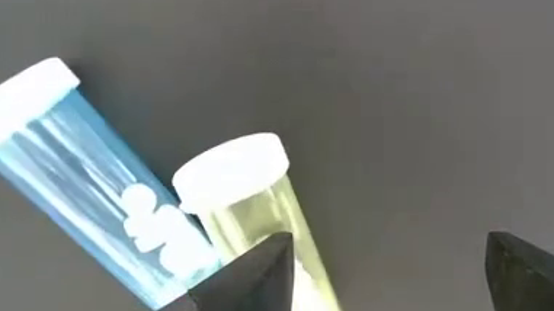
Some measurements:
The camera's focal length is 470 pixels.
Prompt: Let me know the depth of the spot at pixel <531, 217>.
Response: Approx. 5.5 inches

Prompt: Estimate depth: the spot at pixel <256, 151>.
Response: Approx. 4.7 inches

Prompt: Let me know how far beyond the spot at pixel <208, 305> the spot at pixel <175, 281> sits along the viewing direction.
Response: Approx. 2.2 inches

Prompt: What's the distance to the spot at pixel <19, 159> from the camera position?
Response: Approx. 4.6 inches

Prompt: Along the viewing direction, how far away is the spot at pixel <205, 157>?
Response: Approx. 4.7 inches

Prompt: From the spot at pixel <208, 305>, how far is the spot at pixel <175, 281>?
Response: Approx. 2.4 inches

